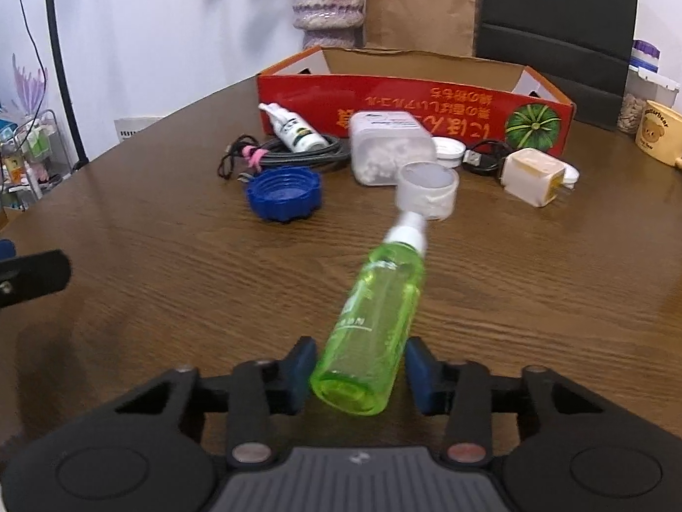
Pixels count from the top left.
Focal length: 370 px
Q1. Which of the table @ (163, 273) and the green bottle @ (375, 322) is the camera farther from?
A1. The table

Q2. Please report the distance between the lens and the cotton-swab tub @ (390, 152).
A2. About 0.278 metres

Q3. Order the charger @ (533, 177) and the red box @ (409, 105) by distance to the camera: which is closest?
A3. The charger

Q4. how wide the white cap @ (429, 189) is?
A4. About 0.043 metres

